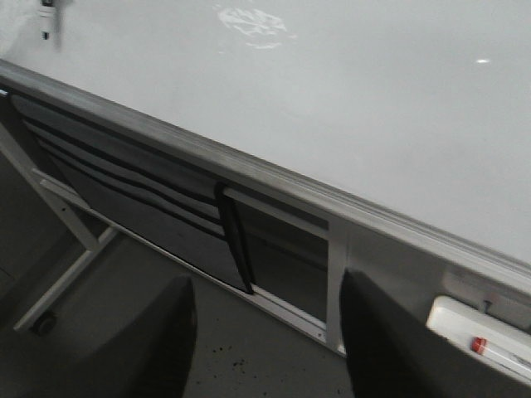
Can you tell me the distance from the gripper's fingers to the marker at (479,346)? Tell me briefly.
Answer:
About 32.3 cm from the marker at (479,346).
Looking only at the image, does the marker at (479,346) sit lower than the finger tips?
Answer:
Yes.
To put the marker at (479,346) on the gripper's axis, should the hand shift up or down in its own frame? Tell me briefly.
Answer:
It's down in the gripper's frame.
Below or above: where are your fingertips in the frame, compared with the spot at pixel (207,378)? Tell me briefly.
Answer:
The fingertips appear above the spot at pixel (207,378) in the frame.
